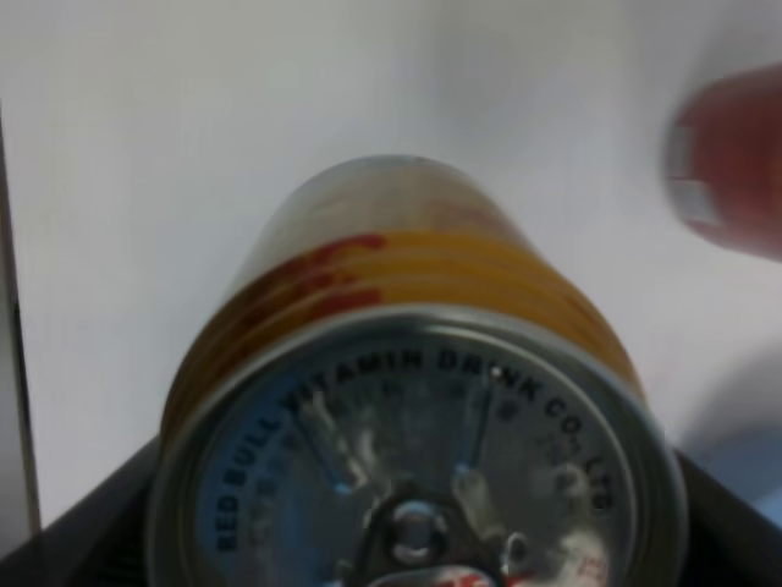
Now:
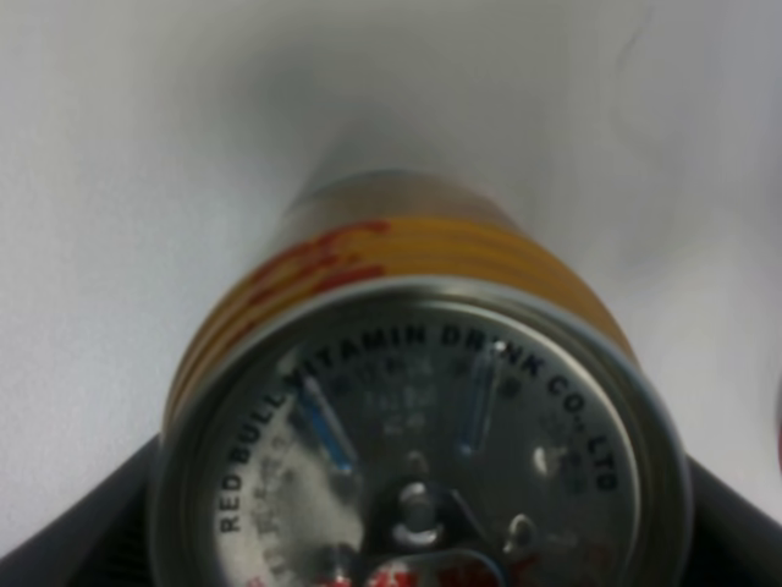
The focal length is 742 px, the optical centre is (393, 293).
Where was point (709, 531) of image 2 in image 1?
on the gripper
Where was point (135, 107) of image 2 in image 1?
[259, 32]
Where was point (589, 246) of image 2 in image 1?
[540, 89]
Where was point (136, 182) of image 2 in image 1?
[262, 78]
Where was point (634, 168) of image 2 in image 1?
[561, 36]
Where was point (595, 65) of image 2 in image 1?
out of view
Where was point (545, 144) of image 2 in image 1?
[504, 28]
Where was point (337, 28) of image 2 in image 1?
out of view
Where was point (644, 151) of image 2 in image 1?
[566, 25]
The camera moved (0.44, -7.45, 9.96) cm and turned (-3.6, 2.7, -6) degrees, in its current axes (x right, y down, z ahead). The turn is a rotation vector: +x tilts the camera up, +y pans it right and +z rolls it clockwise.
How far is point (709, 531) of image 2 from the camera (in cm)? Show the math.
Same point in image 1: it moves with the camera, so can't triangulate
Depth ~ 8.8 cm
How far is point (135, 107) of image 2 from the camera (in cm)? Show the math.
Same point in image 1: (259, 32)
Lens distortion: small
Corrected for the turn = (259, 32) rotated by (3.6, -2.7, 6) degrees = (250, -39)
Parallax in y = -39 - 107 = -146 px
Pixels from centre = -39 - 293 = -332 px
Depth = (focal length * move down - pixels from centre * move ahead) / parallax = (742 * (-7.45) - (-332) * 9.96) / (-146) = (-5527.9 - (-3306.72)) / (-146) = -2221.18 / (-146) = 15.2 cm
